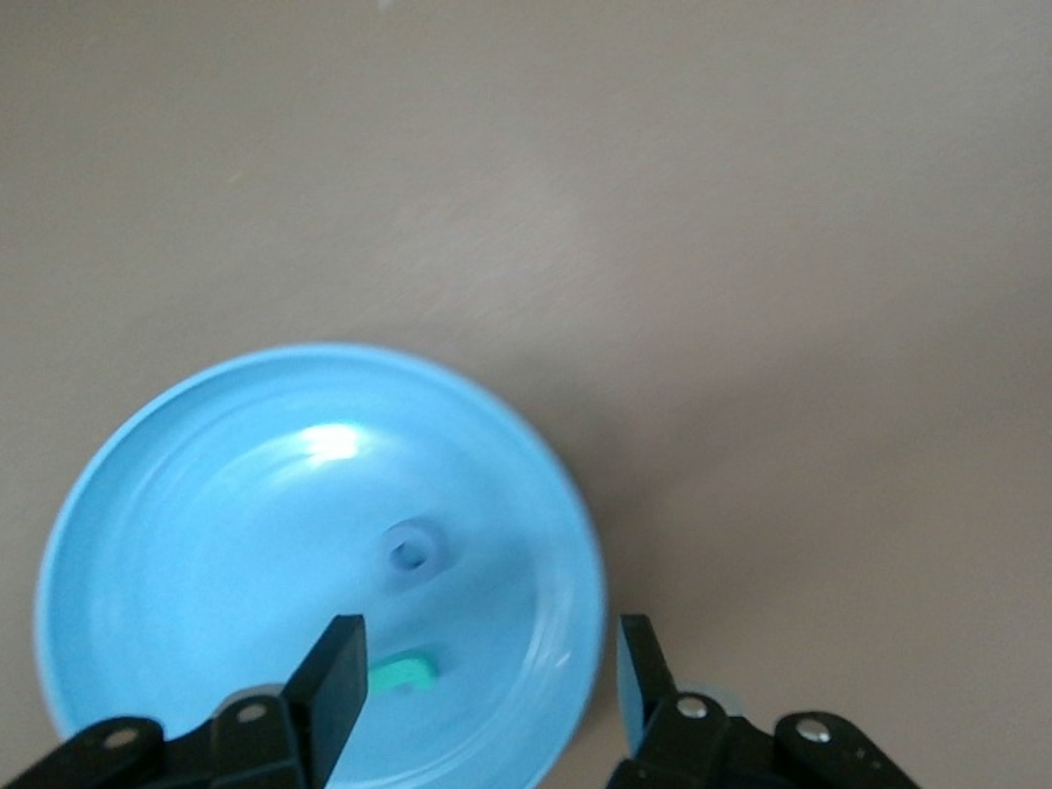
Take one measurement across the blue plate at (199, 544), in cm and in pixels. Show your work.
True size ≈ 19.7 cm
Opposite edges: (59, 512), (603, 616)
Size in the image = √((603 − 59)² + (616 − 512)²) = 554 px
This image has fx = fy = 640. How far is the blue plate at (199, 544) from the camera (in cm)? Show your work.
Depth = focal length × true size / size in the image = 640 × 19.7 / 554 = 22.8 cm
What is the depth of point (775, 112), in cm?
25.7
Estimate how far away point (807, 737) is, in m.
0.101
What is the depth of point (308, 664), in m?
0.131
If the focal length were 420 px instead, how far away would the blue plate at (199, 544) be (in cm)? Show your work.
Depth = focal length × true size / size in the image = 420 × 19.7 / 554 = 14.9 cm
